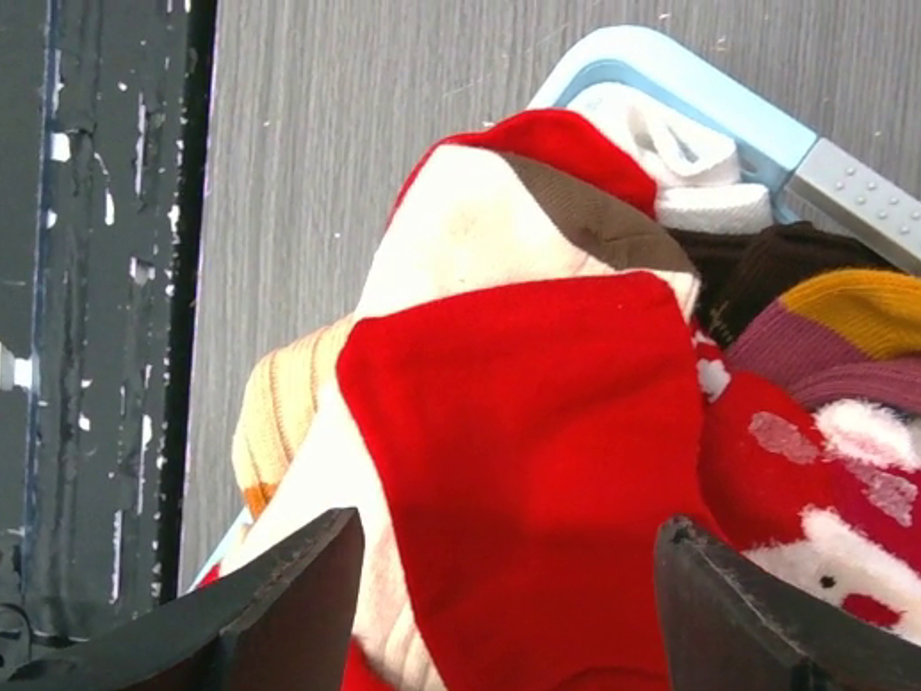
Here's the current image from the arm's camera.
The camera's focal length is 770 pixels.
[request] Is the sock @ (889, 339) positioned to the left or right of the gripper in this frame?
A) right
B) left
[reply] A
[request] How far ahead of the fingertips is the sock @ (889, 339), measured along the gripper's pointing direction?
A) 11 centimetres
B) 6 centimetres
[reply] B
